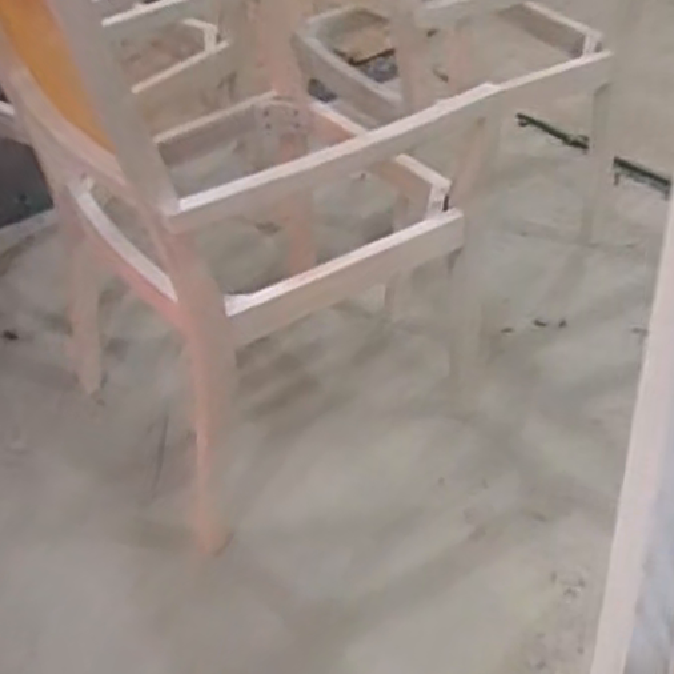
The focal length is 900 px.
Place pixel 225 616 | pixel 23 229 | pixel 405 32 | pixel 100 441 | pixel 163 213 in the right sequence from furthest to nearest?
pixel 23 229 → pixel 100 441 → pixel 405 32 → pixel 225 616 → pixel 163 213

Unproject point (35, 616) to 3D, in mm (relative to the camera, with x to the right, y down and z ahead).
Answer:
(-444, 411, 1303)

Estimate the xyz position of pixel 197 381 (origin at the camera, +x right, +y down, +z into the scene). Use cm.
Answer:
(-18.6, 6.1, 120.3)

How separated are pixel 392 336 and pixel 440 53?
0.84m

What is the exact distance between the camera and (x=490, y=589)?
1322 millimetres

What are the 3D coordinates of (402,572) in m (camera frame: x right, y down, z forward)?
(0.100, 0.359, 1.351)

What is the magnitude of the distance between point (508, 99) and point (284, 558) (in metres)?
0.99

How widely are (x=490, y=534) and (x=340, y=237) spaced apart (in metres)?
0.73

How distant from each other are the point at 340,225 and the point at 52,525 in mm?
821

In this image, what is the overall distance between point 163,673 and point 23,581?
29.5 centimetres

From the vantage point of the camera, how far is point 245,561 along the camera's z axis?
1.36 metres

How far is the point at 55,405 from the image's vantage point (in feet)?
5.22

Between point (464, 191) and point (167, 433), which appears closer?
point (464, 191)

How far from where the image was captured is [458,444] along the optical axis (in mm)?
1542

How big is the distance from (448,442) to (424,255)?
0.37 metres

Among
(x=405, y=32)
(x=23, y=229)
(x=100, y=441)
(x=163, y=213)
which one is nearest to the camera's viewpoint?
(x=163, y=213)

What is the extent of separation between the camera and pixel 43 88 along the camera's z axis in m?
1.24

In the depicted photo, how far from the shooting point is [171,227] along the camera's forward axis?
3.428 feet

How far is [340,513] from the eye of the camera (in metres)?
1.43

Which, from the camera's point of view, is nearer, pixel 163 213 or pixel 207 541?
pixel 163 213

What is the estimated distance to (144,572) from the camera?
1350 mm

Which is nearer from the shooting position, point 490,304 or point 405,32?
point 405,32

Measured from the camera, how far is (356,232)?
1.91 metres
